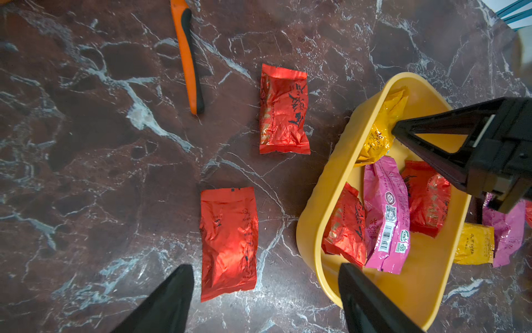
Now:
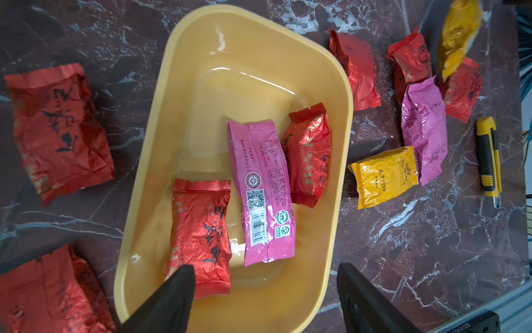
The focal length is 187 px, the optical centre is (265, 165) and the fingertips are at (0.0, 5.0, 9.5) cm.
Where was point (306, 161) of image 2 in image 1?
[433, 200]
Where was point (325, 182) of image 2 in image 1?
[443, 221]
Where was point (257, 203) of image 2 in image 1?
[390, 217]
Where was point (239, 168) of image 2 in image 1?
[380, 185]
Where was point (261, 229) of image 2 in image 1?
[386, 240]
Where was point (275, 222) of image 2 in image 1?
[398, 238]
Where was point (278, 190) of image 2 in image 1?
[405, 213]
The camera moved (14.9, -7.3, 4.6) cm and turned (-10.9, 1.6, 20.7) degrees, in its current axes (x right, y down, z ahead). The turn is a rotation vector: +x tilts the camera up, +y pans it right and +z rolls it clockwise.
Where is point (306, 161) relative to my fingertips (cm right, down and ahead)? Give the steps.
Same point in image 1: (433, 200)
Lens distortion: small
Without the rotation = (433, 200) rotated by (10.9, -1.6, -20.7) degrees = (421, 105)
Parallax in x = 421 − 306 = 115 px
Pixels from centre = 421 − 265 = 156 px
Depth = (focal length × move right − pixels from centre × move ahead) ÷ parallax = (187 × 14.9 − 156 × 4.6) ÷ 115 = (2786.3 − 717.6) ÷ 115 = 2068.7 ÷ 115 = 18.0 cm
Right of the camera = (x − centre x) × depth ÷ focal length = (306 − 265) × 18.0 ÷ 187 = 3.9 cm
Down from the camera = (y − centre y) × depth ÷ focal length = (161 − 165) × 18.0 ÷ 187 = -0.4 cm
From the fingertips = (right, down, depth) − fingertips = (3.9, -0.4, 18.0) − (0.0, 5.0, 9.5) = (3.9, -5.4, 8.5) cm
Between the fingers? no
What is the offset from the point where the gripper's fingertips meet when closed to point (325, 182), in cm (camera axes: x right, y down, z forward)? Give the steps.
Same point in image 1: (443, 221)
Lens distortion: small
Without the rotation = (443, 221) rotated by (10.9, -1.6, -20.7) degrees = (434, 121)
Parallax in x = 434 − 325 = 109 px
Pixels from centre = 434 − 265 = 169 px
Depth = (focal length × move right − pixels from centre × move ahead) ÷ parallax = (187 × 14.9 − 169 × 4.6) ÷ 109 = (2786.3 − 777.4) ÷ 109 = 2008.9 ÷ 109 = 18.4 cm
Right of the camera ≈ 5.9 cm
Down from the camera ≈ 1.5 cm
From the fingertips = (right, down, depth) − fingertips = (5.9, 1.5, 18.4) − (0.0, 5.0, 9.5) = (5.9, -3.5, 8.9) cm
Between the fingers? no
